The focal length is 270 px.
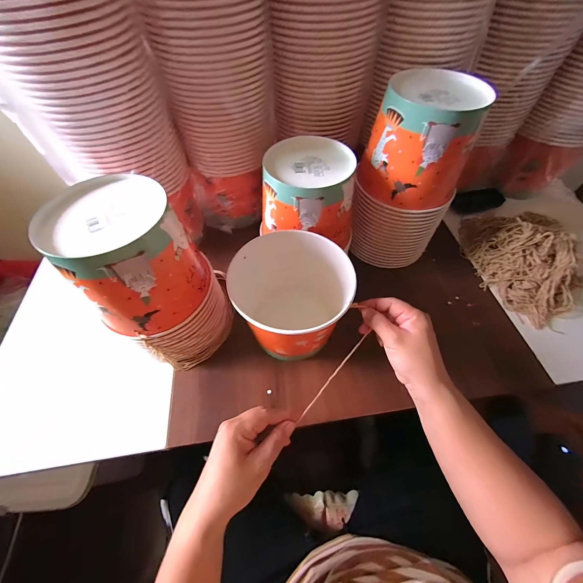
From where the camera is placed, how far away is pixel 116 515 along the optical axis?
905 mm

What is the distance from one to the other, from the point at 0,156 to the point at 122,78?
918mm

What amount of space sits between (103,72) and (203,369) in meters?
0.40

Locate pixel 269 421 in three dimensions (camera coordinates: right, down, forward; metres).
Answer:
(-0.024, 0.144, 0.297)

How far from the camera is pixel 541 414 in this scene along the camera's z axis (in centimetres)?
65.2

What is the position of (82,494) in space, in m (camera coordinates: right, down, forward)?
(-0.483, 0.469, 0.618)

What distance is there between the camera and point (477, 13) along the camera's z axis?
1.146 feet

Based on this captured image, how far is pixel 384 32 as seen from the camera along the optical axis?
385 mm

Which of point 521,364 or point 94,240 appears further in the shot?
point 521,364

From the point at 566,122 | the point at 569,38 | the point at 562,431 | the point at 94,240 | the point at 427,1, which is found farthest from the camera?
the point at 562,431

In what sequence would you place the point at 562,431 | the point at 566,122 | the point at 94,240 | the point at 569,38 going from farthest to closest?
1. the point at 562,431
2. the point at 566,122
3. the point at 569,38
4. the point at 94,240

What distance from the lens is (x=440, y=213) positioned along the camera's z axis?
442 millimetres

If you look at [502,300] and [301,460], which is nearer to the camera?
[502,300]

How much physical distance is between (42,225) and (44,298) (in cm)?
33.4

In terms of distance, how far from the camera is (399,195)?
40.0 cm

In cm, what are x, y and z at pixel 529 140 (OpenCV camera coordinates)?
(46.6, -29.6, 52.3)

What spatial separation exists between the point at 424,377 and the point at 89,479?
0.79 m

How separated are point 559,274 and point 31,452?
36.80 inches

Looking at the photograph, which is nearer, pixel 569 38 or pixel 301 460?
pixel 569 38

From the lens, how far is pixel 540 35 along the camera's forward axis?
1.253 feet

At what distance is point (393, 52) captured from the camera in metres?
0.40

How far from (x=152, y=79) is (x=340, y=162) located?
270 mm

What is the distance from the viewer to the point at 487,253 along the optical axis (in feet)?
1.66
